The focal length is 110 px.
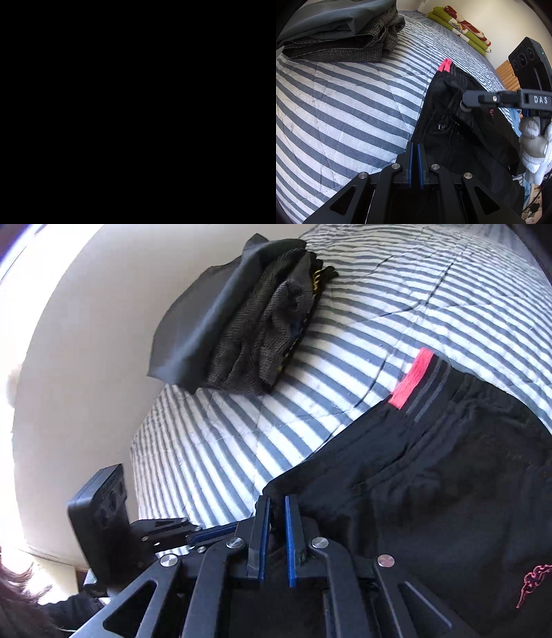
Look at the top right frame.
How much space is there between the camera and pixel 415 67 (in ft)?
0.638

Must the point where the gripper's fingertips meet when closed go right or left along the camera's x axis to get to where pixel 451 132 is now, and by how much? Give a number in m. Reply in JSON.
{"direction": "right", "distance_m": 0.059}

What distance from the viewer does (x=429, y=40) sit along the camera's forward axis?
1.011ft

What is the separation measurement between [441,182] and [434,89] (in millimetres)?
154

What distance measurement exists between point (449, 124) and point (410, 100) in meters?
0.071

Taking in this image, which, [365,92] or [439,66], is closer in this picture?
[365,92]

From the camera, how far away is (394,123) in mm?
128

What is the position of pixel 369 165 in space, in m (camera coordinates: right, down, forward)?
(-0.047, 0.050, 0.096)

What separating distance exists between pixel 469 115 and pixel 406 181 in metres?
0.124

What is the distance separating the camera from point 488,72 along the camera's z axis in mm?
519

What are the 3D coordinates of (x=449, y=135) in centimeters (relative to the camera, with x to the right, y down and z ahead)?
(5.5, 2.8, 16.0)

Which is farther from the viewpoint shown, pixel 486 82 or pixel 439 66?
pixel 486 82

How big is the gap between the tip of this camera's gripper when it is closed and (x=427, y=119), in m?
0.043

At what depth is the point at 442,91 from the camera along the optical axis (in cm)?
18.9

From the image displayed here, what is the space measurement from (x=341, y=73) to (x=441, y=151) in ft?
0.613

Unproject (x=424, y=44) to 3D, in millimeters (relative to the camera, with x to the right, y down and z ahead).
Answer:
(31, -223, 270)

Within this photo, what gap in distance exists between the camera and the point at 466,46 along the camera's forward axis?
0.722 meters

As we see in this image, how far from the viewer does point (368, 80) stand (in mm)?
137

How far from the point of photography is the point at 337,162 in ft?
0.266

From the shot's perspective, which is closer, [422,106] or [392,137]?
[392,137]

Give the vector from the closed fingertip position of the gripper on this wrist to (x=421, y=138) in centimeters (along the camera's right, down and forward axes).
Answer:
(0.9, -0.7, 0.7)

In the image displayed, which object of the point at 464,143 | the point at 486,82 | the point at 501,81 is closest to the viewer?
the point at 464,143

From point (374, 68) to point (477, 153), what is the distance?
242 millimetres

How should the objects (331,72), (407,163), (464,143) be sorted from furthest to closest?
(464,143)
(331,72)
(407,163)

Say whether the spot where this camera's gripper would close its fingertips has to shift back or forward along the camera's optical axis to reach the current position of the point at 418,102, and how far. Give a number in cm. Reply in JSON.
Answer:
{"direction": "forward", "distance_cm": 2.8}

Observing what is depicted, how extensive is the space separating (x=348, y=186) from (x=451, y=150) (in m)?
0.144

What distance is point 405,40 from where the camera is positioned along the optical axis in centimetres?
23.8
